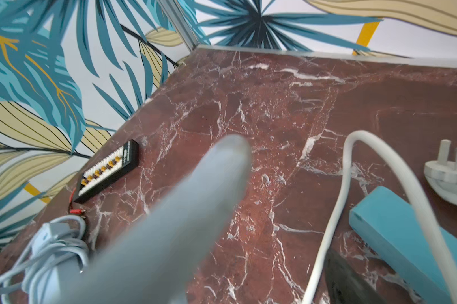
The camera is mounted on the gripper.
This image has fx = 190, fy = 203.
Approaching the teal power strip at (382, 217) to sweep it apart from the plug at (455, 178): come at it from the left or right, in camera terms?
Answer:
right
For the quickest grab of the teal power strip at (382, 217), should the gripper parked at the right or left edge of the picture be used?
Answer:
right
